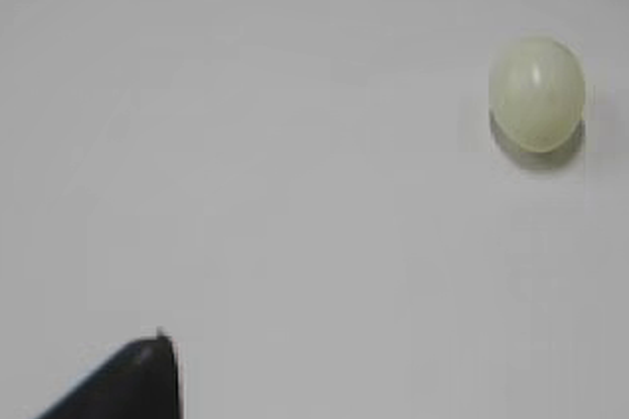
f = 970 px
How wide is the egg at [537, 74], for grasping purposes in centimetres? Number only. 4.4
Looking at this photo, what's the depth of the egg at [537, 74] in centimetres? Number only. 44.5
